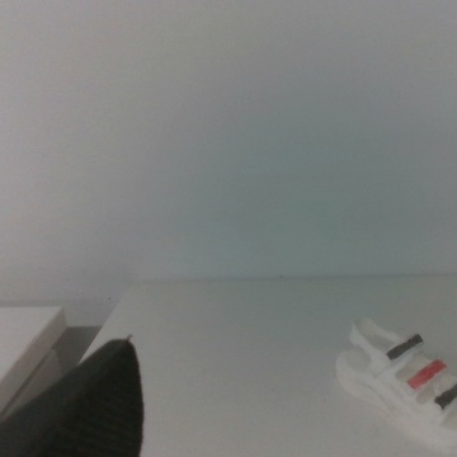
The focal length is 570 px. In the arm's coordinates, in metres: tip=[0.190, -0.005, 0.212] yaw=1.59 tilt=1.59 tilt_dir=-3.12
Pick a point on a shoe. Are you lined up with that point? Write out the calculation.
Shoe: at (414, 399)
Where the gripper would land, going straight down: below the image
Gap right in the image ≈ 0.074 m
Gap up in the image ≈ 0.227 m
Image right, in the arm's axes = (cos(yaw), sin(yaw)) = (cos(1.59), sin(1.59)) = (-0.019, 1.000)
Image up, in the arm's axes = (-sin(yaw), cos(yaw)) = (-1.000, -0.019)
Move = gap right × image right + gap up × image up = 0.074 × (-0.019, 1.000) + 0.227 × (-1.000, -0.019) = (-0.228, 0.070) m
New position = tip + move = (0.190, -0.005) + (-0.228, 0.070) = (-0.038, 0.065) m
Distance to move = √((-0.228)² + 0.070²) = 0.239 m
Lined up (within 0.02 m)? 0.239 ≥ 0.02, so no
